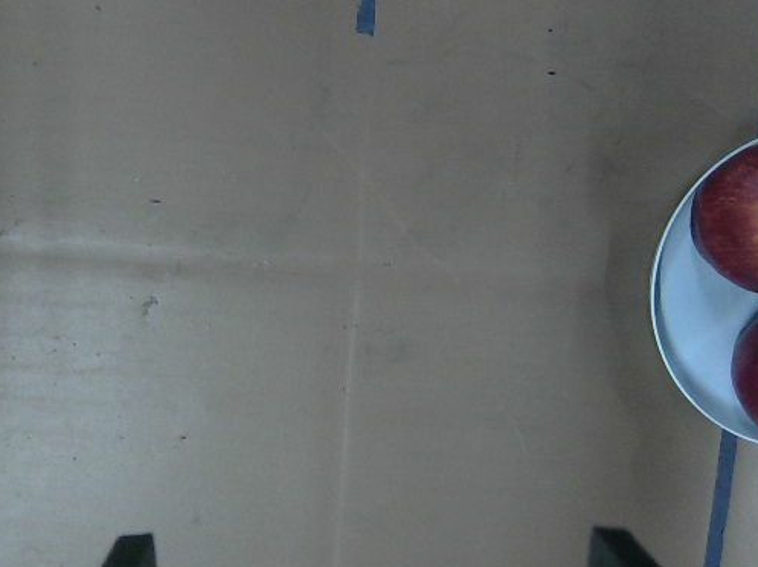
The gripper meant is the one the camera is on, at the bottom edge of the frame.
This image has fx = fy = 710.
If the end effector wanted to touch the dark apple at (x=748, y=201), how should it shift along each of its own axes? right: 7.7 inches, then up: 3.3 inches, then forward: 7.6 inches
Check whether the plate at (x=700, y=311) sits less than 30 inches away from the jaw tips. yes
